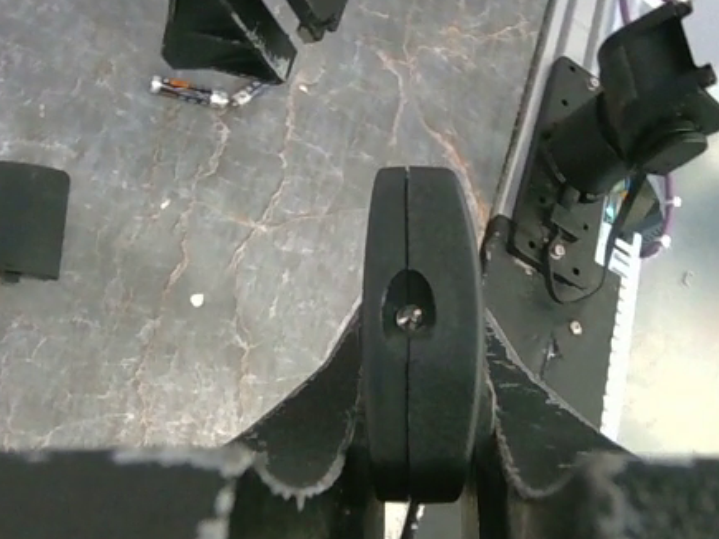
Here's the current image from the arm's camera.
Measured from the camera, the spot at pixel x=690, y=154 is 42.8cm away.
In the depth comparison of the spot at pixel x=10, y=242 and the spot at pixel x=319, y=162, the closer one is the spot at pixel x=10, y=242.
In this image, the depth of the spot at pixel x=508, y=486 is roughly 6.4cm.
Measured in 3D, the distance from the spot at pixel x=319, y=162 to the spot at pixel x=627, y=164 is 20.6cm.
